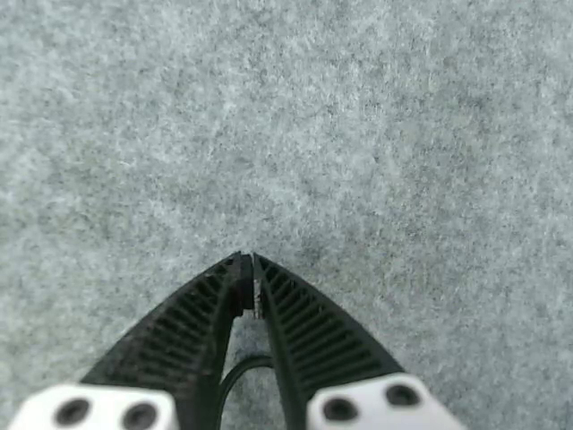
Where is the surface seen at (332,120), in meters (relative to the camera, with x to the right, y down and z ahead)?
(0.018, -0.030, 0.139)

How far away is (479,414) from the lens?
14.4 cm

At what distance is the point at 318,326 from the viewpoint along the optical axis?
95 mm

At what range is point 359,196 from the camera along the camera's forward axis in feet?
0.458

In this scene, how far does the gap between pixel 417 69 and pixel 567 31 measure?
2.50 inches

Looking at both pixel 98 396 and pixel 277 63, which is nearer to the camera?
pixel 98 396

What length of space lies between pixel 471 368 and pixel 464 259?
0.039 metres

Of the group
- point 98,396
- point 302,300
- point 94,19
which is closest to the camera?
point 98,396

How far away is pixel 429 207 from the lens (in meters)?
0.143

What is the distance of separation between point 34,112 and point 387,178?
11.6 cm

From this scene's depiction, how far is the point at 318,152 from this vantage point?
0.138 m

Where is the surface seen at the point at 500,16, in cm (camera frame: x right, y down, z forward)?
(8.0, -7.0, 14.9)

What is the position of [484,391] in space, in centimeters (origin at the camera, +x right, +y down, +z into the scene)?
(7.2, 6.4, 14.4)

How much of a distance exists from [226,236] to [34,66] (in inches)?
3.11

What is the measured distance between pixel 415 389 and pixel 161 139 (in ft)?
0.332

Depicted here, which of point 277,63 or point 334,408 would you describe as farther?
point 277,63

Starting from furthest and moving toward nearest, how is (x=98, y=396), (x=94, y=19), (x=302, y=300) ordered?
(x=94, y=19), (x=302, y=300), (x=98, y=396)

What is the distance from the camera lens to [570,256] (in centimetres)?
15.0

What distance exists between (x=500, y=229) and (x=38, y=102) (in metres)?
0.160

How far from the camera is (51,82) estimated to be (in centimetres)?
12.7

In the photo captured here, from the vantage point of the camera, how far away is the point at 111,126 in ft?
0.423

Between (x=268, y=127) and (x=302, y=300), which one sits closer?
(x=302, y=300)

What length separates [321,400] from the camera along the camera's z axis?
0.071m
